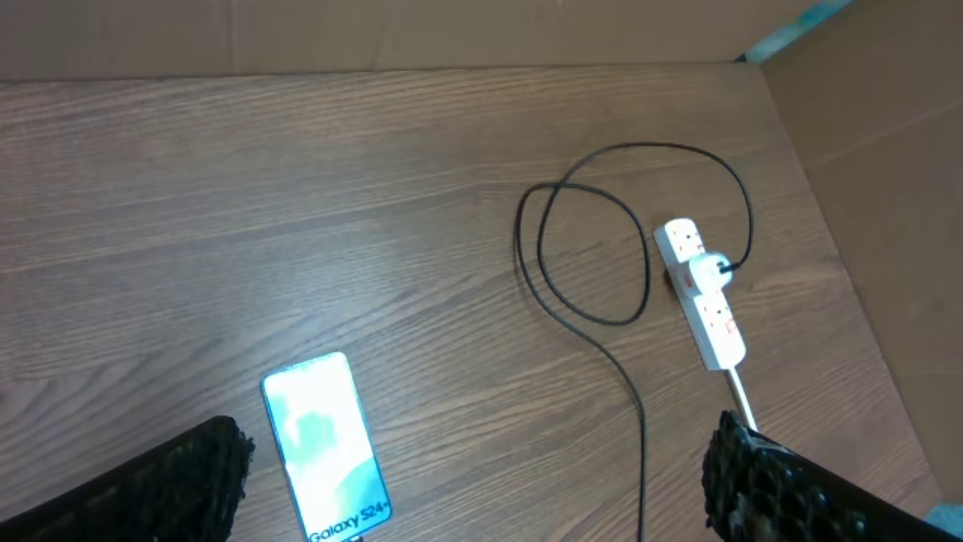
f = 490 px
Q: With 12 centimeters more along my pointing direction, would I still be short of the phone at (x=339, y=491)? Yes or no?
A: yes
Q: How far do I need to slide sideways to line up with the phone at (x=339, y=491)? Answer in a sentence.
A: To line the gripper up with the phone at (x=339, y=491), it needs to move 12.7 centimeters left.
